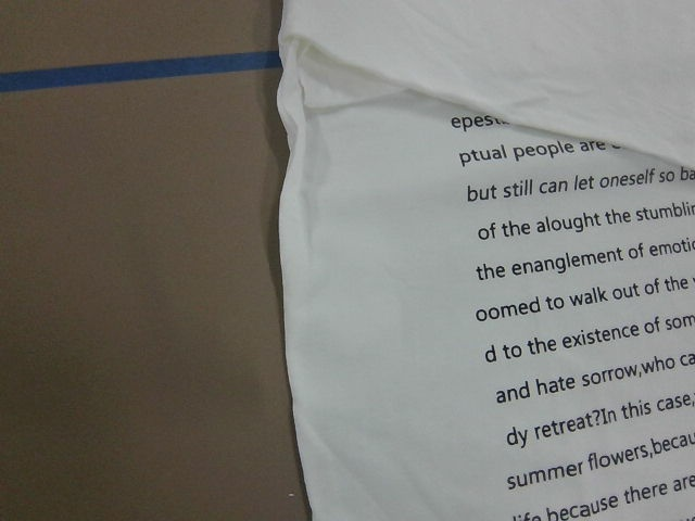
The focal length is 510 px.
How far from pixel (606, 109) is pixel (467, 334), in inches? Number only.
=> 7
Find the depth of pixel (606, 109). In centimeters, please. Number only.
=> 31
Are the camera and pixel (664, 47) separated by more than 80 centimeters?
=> No
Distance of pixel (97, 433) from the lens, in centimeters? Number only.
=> 23
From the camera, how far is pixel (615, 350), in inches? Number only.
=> 12
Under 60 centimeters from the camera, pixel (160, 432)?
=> Yes
